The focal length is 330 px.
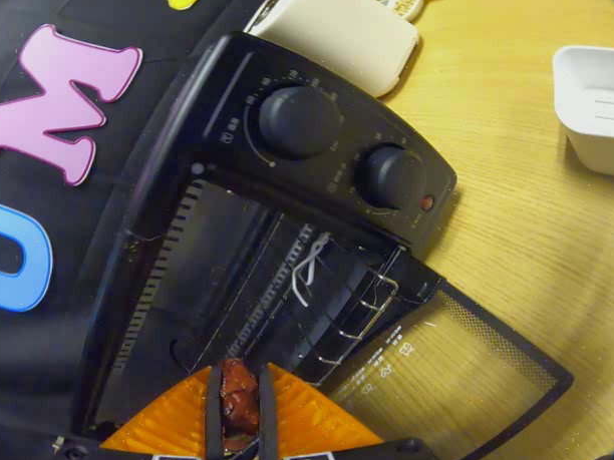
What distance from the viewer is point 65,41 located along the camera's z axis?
0.47m

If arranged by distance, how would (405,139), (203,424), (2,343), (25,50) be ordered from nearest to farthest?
(203,424) < (405,139) < (25,50) < (2,343)

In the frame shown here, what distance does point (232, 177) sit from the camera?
0.14 metres

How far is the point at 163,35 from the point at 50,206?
52.3 cm

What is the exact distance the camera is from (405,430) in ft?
0.55

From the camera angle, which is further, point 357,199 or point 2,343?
point 2,343

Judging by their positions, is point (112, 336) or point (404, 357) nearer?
point (112, 336)

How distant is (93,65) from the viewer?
0.52 metres

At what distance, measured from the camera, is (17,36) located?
0.40 metres

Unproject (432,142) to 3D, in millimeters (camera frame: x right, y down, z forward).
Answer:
(110, -83, 257)

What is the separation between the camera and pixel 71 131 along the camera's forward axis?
0.55 metres

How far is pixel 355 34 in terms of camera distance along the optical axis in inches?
10.37

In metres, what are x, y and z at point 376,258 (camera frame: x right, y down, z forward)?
(0.041, 0.018, 0.188)

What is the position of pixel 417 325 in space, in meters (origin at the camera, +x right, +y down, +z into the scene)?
(0.076, 0.070, 0.201)

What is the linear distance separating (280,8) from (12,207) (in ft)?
2.38

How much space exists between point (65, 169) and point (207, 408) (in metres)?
0.71

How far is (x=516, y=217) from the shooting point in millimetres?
177

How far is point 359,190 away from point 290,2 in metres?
0.23

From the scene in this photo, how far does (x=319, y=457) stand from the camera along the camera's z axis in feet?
0.21

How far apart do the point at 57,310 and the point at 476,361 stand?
0.85m

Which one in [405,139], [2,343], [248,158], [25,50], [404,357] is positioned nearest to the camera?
[248,158]

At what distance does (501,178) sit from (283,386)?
19.4cm
